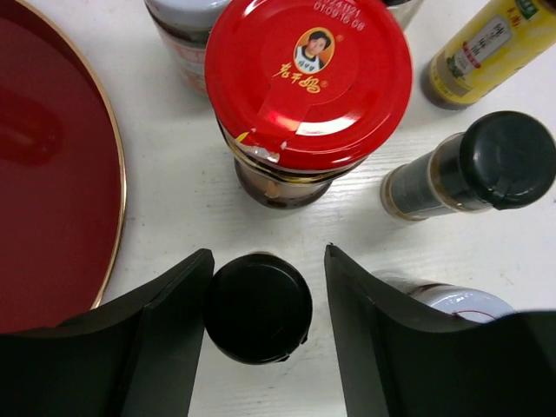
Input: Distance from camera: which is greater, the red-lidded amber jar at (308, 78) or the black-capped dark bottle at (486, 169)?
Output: black-capped dark bottle
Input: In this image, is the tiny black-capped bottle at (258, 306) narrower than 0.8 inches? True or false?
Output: False.
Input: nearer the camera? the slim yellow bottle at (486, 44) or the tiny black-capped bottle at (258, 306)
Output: tiny black-capped bottle
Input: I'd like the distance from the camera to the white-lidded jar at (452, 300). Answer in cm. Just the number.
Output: 14.1
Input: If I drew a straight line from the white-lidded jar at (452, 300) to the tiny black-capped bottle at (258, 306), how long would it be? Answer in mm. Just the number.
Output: 81
